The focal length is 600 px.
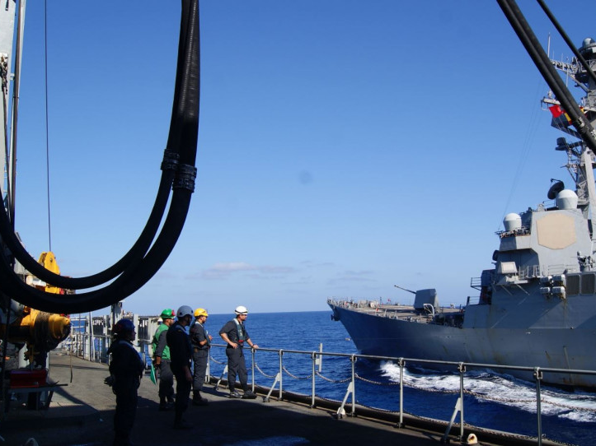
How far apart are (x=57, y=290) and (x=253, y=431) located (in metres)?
3.36

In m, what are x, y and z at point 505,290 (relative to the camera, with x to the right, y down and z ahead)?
(9.65, 3.12, 27.66)

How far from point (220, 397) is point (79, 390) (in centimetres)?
283

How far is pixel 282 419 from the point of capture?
8.43 metres

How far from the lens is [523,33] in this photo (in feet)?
12.1

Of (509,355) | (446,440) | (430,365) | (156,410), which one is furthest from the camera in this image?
(430,365)

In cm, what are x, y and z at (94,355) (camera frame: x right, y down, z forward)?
(-633, 412, 1899)

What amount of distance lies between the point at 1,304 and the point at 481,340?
2461 cm

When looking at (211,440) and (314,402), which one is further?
(314,402)

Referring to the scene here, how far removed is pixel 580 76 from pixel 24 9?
30.6 meters

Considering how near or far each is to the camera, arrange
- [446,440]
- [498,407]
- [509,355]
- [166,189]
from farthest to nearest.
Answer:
1. [509,355]
2. [498,407]
3. [446,440]
4. [166,189]

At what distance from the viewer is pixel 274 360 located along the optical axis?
4600cm

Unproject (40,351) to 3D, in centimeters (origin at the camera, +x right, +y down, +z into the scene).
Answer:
(-369, 185, 879)

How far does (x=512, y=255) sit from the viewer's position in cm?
2871

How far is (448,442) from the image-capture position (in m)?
6.96

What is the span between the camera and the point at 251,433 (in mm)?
7541

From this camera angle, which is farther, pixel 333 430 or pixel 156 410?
pixel 156 410

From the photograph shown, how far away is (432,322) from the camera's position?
32.2 meters

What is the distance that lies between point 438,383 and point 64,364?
59.3ft

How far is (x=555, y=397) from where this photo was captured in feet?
78.1

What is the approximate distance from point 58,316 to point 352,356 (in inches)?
158

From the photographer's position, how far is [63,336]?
26.7 ft

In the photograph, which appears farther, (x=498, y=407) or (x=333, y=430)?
(x=498, y=407)
